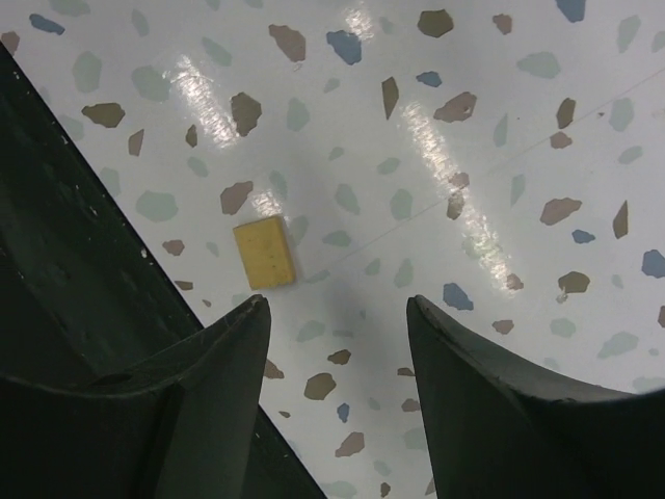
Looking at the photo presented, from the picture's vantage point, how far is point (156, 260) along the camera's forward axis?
0.212 meters

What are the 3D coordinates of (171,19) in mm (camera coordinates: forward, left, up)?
(188, 79, 110)

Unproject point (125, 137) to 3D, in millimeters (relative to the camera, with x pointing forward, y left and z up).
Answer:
(200, 106, 58)

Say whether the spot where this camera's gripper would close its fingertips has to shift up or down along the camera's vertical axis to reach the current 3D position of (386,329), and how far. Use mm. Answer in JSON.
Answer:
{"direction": "down", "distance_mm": 21}

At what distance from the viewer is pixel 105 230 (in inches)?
8.17

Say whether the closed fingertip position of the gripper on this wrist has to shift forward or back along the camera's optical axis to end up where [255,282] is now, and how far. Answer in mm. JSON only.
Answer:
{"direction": "forward", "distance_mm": 52}

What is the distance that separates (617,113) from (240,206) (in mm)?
188

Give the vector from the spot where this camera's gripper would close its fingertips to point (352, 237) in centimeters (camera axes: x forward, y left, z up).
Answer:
(5.9, -0.8, 2.7)

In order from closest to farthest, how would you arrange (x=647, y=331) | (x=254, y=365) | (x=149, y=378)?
(x=149, y=378), (x=254, y=365), (x=647, y=331)

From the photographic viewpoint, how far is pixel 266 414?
0.754 feet

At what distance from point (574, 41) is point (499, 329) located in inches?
5.64

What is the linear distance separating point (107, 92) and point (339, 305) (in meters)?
0.155

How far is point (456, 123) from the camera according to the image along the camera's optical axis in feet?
0.641

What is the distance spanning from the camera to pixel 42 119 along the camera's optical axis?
19.8cm

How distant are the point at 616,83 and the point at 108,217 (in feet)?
0.840

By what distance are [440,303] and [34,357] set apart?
8.67 inches

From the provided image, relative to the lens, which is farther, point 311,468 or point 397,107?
point 311,468

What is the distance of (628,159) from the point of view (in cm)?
19.7

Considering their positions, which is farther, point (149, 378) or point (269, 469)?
point (269, 469)

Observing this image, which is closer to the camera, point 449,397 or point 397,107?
point 449,397

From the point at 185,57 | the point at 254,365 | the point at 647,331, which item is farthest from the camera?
the point at 647,331

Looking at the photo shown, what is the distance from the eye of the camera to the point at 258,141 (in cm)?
19.9

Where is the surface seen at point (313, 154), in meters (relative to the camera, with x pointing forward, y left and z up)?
(0.200, 0.013, 0.050)

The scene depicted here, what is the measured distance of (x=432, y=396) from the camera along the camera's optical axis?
0.112m

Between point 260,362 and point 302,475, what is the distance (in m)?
0.137

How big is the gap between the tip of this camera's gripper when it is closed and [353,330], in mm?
73

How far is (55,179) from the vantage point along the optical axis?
0.664ft
